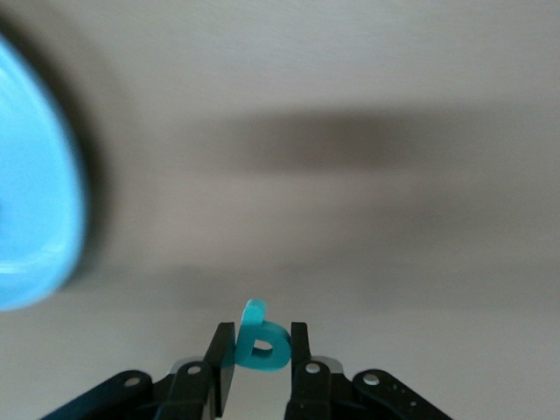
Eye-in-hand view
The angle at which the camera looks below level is 66°.
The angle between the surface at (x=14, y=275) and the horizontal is 34°.
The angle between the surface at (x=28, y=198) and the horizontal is 6°.
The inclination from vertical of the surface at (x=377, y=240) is 90°.
